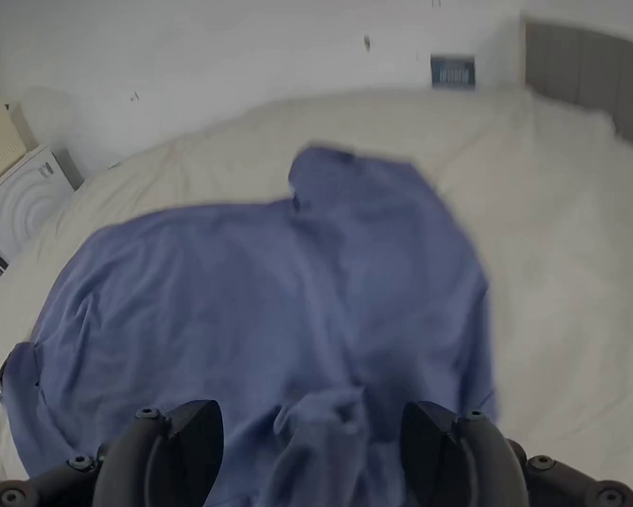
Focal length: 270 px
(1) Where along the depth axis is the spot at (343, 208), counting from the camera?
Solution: 26.2 centimeters.
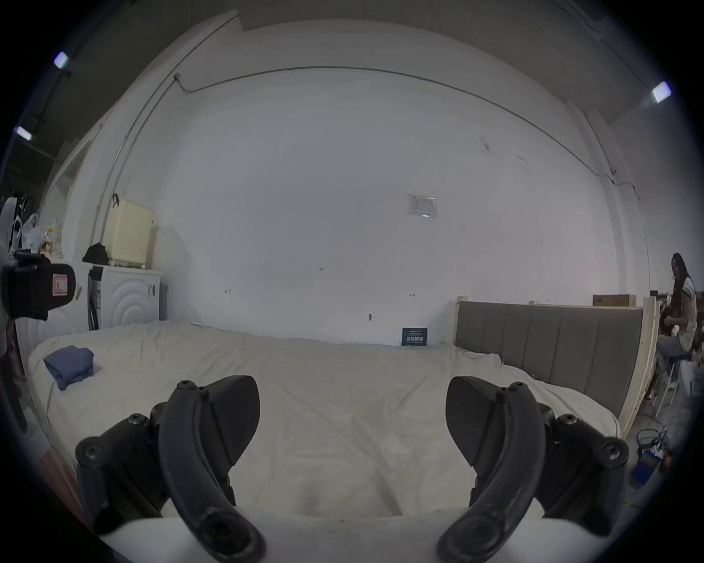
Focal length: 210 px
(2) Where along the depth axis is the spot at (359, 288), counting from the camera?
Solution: 132.3 centimeters.
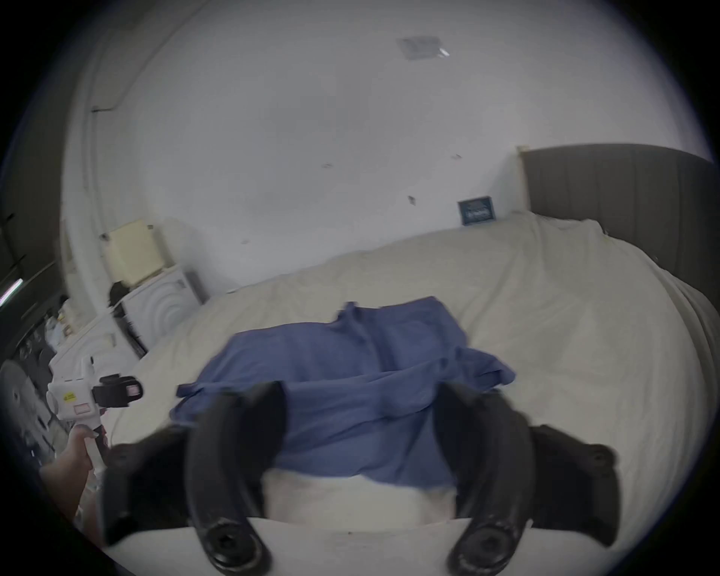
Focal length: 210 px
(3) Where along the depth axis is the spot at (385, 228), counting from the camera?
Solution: 102.8 centimeters.
